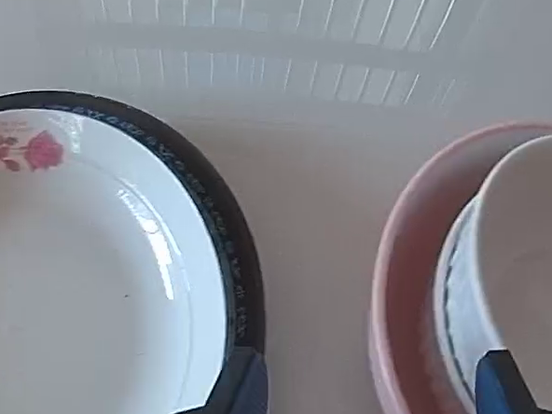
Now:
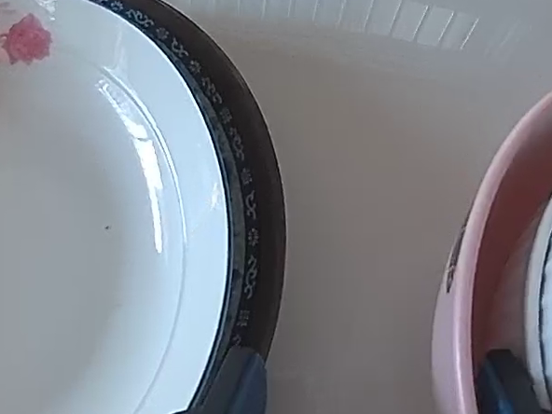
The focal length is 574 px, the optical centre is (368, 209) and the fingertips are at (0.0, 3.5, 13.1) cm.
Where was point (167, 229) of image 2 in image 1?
[176, 294]
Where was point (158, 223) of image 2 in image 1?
[169, 290]
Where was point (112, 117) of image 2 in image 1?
[121, 209]
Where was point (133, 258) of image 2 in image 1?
[150, 318]
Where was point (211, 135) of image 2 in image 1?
[202, 218]
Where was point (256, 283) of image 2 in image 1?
[247, 326]
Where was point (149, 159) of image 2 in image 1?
[158, 243]
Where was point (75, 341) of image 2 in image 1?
[111, 386]
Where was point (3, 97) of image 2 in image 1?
[27, 197]
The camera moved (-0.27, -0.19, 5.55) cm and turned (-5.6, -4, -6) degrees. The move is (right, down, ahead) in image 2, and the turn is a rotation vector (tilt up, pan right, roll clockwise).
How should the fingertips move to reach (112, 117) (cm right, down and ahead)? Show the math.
Same point in image 1: (121, 209)
Lens distortion: large, but it has little effect on this depth
Without the rotation = (121, 209) rotated by (5.6, 4, 6) degrees = (170, 130)
Disparity in x = 170 - 112 = 58 px
Pixels from centre = 170 - 368 = -198 px
Depth = (focal length * move right - pixels from centre * move ahead) / disparity = (574 * (-0.27) - (-198) * 5.55) / 58 = (-154.98 - (-1098.9)) / 58 = 943.92 / 58 = 16.3 cm
Right of the camera: about -7.9 cm
Down from the camera: about -2.8 cm
Offset = (right, down, depth) - fingertips = (-7.9, -2.8, 16.3) - (0.0, 3.5, 13.1) = (-7.9, -6.3, 3.2) cm
Would the fingertips close on that exact spot? no
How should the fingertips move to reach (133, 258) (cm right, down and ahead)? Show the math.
Same point in image 1: (150, 318)
Lens distortion: large, but it has little effect on this depth
Without the rotation = (150, 318) rotated by (5.6, 4, 6) degrees = (190, 239)
Disparity in x = 190 - 133 = 57 px
Pixels from centre = 190 - 368 = -178 px
Depth = (focal length * move right - pixels from centre * move ahead) / disparity = (574 * (-0.27) - (-178) * 5.55) / 57 = (-154.98 - (-987.9)) / 57 = 832.92 / 57 = 14.6 cm
Right of the camera: about -6.4 cm
Down from the camera: about 1.3 cm
Offset = (right, down, depth) - fingertips = (-6.4, 1.3, 14.6) - (0.0, 3.5, 13.1) = (-6.4, -2.2, 1.5) cm
Would the fingertips close on that exact spot? no
